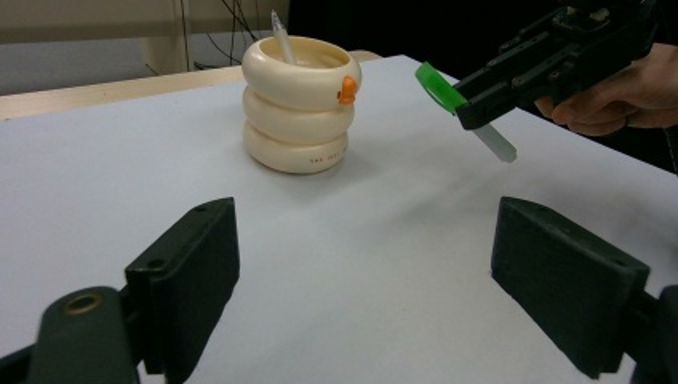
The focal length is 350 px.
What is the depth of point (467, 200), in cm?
33.8
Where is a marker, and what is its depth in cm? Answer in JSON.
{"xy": [279, 28], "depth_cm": 30.5}
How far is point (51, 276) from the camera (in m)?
0.205
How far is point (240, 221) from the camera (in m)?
0.266
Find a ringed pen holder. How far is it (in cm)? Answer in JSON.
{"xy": [299, 92], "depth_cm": 26.6}
